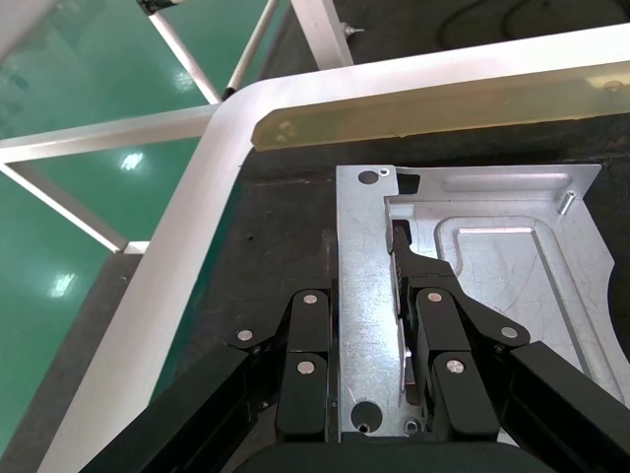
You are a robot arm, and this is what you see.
**Question:** What depth does the camera see point <472, 161> at? Use a full sentence.
**Answer:** The image puts point <472, 161> at a depth of 23.5 centimeters.

**Question:** What depth would a depth sensor at the camera report for point <576, 110>? Use a full sentence.
**Answer:** Point <576, 110> is at a depth of 22.7 centimeters.

**Question:** Depth to point <416, 319>, please. Use a full sentence.
**Answer:** Point <416, 319> has a depth from the camera of 11.8 centimeters.

**Question:** Compare point <132, 346> with point <299, 390>: which one is closer to the camera? Use a full sentence.
**Answer:** Checking point <132, 346> against point <299, 390>, the one with less depth is point <299, 390>.

**Question:** Is point <362, 68> nearer the camera than point <1, 31>, or is it the reverse? Use a full sentence.
**Answer:** In the depth comparison of point <362, 68> and point <1, 31>, the closer one is point <1, 31>.

